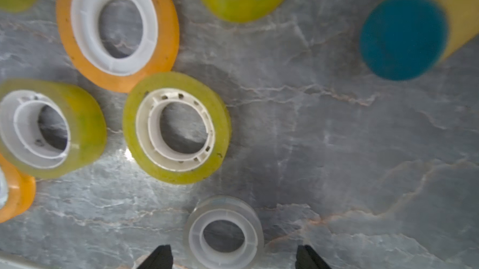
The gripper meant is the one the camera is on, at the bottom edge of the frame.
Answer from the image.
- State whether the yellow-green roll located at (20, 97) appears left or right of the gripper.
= left
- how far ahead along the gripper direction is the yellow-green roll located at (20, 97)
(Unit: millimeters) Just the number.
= 25
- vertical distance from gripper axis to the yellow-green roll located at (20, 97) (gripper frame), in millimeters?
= up: 72
